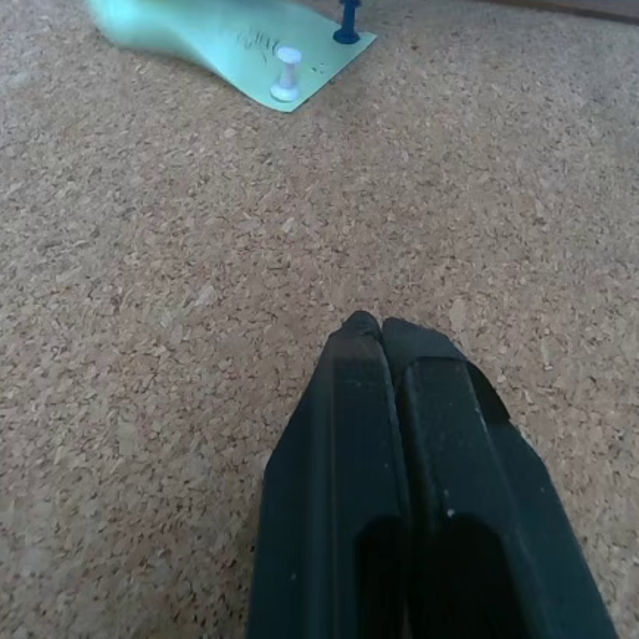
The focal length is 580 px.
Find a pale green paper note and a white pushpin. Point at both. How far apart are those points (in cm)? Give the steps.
Pale green paper note: pixel (218, 24), depth ≈ 17.5 cm
White pushpin: pixel (283, 90), depth ≈ 15.6 cm
Difference in the image plane ≈ 3.5 cm
Depth difference = 17.5 - 15.6 = 1.9 cm
Total distance = √(difference in the image plane² + depth difference²) = √(3.5² + 1.9²) = 4.0 cm
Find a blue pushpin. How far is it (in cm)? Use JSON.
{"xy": [346, 34], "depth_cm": 17.6}
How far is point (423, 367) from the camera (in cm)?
8.0
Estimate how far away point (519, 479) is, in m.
0.07
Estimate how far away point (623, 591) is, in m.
0.08
